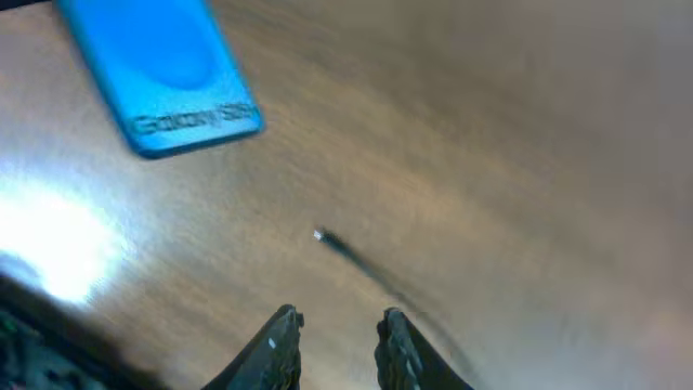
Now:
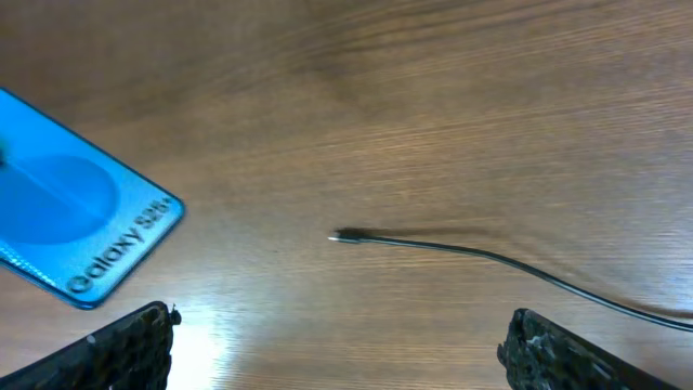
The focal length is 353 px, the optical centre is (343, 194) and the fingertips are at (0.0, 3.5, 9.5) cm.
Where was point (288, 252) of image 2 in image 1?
[267, 220]
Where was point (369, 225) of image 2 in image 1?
[352, 243]
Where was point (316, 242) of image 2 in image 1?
[299, 227]
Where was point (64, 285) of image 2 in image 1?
[127, 116]
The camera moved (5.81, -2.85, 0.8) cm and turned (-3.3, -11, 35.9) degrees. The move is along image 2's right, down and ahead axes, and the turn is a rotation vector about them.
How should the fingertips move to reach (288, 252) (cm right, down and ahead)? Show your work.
Match in image 1: (267, 220)
Lens distortion: small
Corrected for the turn = (267, 220) rotated by (3.3, 11, -35.9) degrees = (355, 219)
Parallax in x = 355 − 288 = 67 px
Pixels from centre = 355 − 343 = 12 px
Depth = (focal length × move right − pixels from centre × move ahead) / parallax = (353 × 5.81 − 12 × 0.8) / 67 = (2050.93 − 9.6) / 67 = 2041.33 / 67 = 30.5 cm
Right of the camera = (x − centre x) × depth / focal length = (288 − 343) × 30.5 / 353 = -4.8 cm
Down from the camera = (y − centre y) × depth / focal length = (252 − 194) × 30.5 / 353 = 5.0 cm
Offset = (right, down, depth) − fingertips = (-4.8, 5.0, 30.5) − (0.0, 3.5, 9.5) = (-4.8, 1.5, 21.0) cm
Would the fingertips close on that exact spot? no
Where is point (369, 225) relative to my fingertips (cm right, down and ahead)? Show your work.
Match in image 1: (352, 243)
Lens distortion: small
Corrected for the turn = (352, 243) rotated by (3.3, 11, -35.9) degrees = (438, 189)
Parallax in x = 438 − 369 = 69 px
Pixels from centre = 438 − 343 = 95 px
Depth = (focal length × move right − pixels from centre × move ahead) / parallax = (353 × 5.81 − 95 × 0.8) / 69 = (2050.93 − 76) / 69 = 1974.93 / 69 = 28.6 cm
Right of the camera = (x − centre x) × depth / focal length = (369 − 343) × 28.6 / 353 = 2.1 cm
Down from the camera = (y − centre y) × depth / focal length = (225 − 194) × 28.6 / 353 = 2.5 cm
Offset = (right, down, depth) − fingertips = (2.1, 2.5, 28.6) − (0.0, 3.5, 9.5) = (2.1, -1.0, 19.1) cm
Would the fingertips close on that exact spot? no
